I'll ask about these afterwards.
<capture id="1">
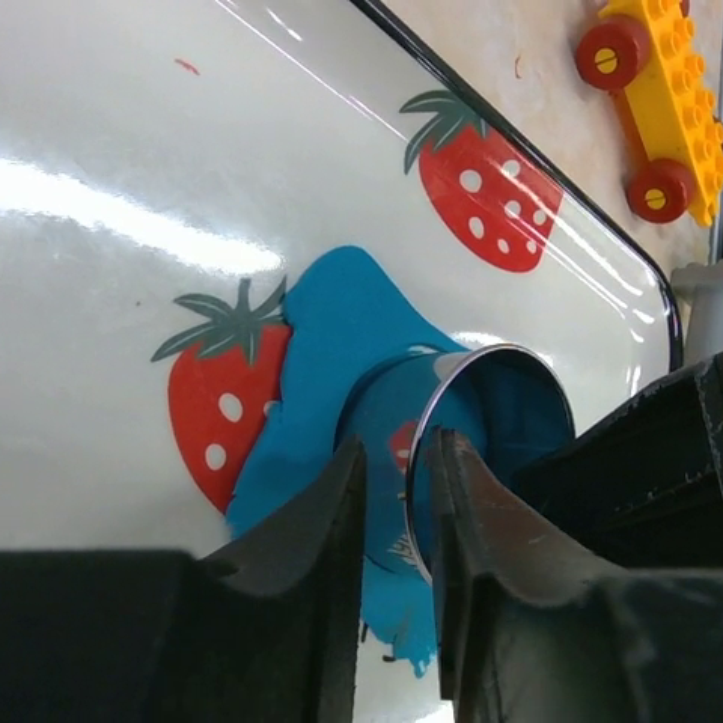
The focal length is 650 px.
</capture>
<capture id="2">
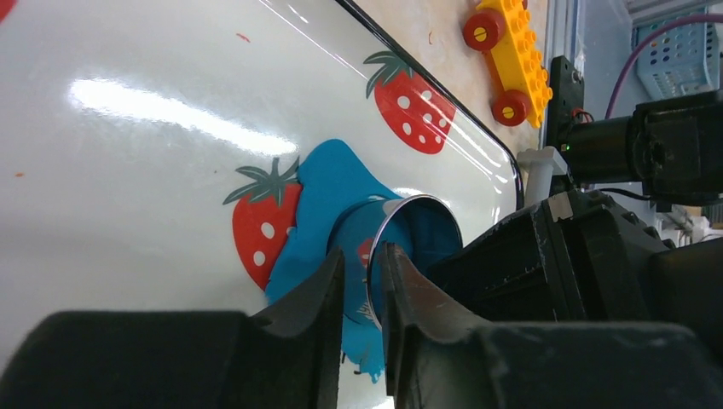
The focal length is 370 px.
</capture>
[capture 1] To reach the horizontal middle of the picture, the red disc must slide left.
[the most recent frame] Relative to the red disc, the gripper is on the left.
